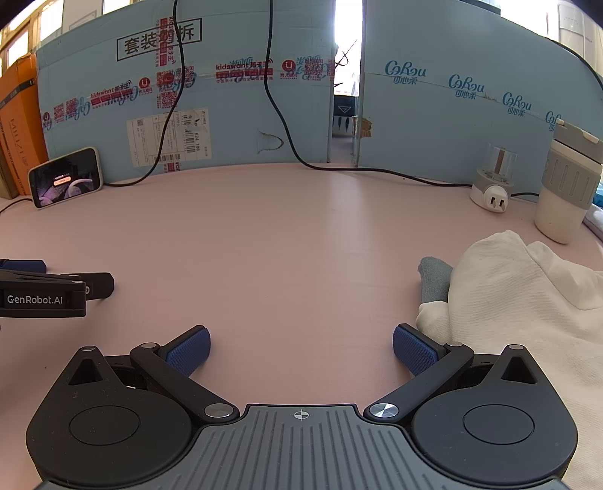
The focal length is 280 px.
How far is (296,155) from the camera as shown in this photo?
0.367 metres

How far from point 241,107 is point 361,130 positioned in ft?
0.542

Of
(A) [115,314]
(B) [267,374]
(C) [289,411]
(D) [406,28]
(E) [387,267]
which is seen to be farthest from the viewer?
(D) [406,28]

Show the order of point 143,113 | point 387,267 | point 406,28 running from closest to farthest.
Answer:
point 387,267 → point 406,28 → point 143,113

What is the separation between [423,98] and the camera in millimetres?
304

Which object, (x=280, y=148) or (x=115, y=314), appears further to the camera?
(x=280, y=148)

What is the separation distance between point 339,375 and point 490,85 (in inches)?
15.92

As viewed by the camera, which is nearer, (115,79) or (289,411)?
(289,411)

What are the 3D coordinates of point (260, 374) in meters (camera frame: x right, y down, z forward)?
(-0.022, 0.060, 0.137)

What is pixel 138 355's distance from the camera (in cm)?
7.7

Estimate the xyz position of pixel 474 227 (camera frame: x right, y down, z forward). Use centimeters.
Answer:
(18.8, -3.6, 26.6)

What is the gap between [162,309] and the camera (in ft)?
0.560

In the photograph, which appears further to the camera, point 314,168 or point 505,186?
point 314,168

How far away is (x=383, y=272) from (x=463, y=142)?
271 mm

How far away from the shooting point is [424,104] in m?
0.308

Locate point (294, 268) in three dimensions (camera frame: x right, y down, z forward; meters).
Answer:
(-0.006, 0.006, 0.207)

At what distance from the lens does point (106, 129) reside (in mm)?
311

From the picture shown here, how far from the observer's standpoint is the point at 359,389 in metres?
0.130

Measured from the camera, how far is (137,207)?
11.49 inches

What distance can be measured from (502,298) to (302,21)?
369 mm

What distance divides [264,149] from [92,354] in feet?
1.159

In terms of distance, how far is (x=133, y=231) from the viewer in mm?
249
